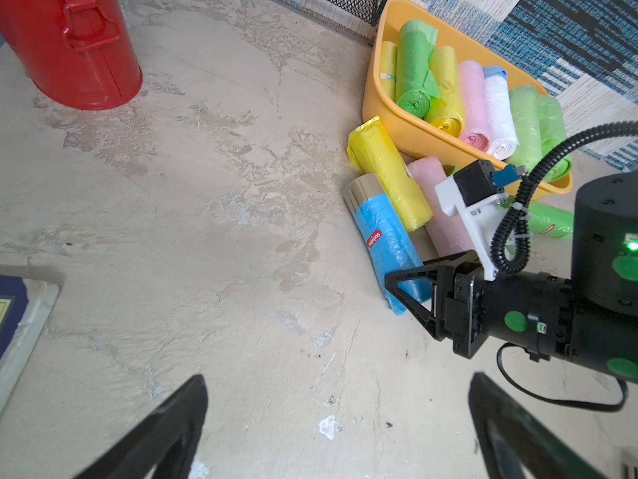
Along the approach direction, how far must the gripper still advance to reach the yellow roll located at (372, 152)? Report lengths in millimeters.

270 millimeters.

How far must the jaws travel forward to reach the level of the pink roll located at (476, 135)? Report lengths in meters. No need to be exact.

0.29 meters.

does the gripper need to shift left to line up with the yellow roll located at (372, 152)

No.

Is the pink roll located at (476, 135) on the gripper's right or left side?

Right.

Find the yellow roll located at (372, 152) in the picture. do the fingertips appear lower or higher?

Lower.

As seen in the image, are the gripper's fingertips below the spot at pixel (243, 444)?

No.

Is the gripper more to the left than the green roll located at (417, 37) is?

Yes.

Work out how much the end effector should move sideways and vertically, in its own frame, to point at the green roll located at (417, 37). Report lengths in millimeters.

Right 108 millimeters and up 147 millimeters.

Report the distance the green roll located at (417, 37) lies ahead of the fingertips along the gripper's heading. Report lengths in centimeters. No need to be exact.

38 centimeters.

